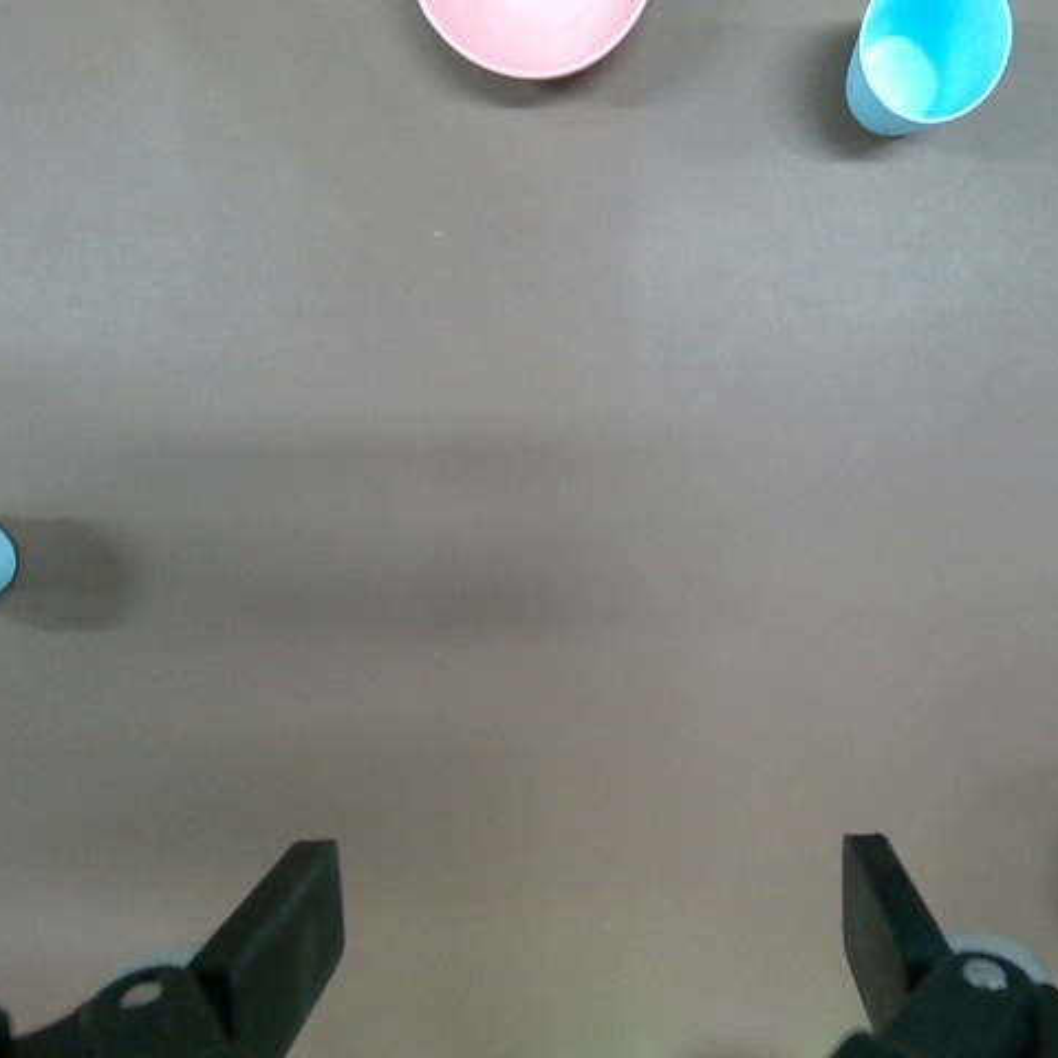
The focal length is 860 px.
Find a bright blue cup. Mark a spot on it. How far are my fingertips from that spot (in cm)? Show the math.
Where the fingertips would meet: pixel (595, 843), depth ≈ 16.4 cm
Bright blue cup: pixel (926, 56), depth ≈ 49.1 cm
Ahead = object depth - fingertip depth = 49.1 - 16.4 = 32.7 cm
Right of the fingertips ≈ 17.1 cm
Down from the fingertips ≈ -33.6 cm
Total distance = √(ahead² + right² + down²) = √(32.7² + 17.1² + (-33.6)²) = 49.9 cm
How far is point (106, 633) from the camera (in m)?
0.59
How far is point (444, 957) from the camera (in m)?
0.65
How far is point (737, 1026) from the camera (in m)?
0.66
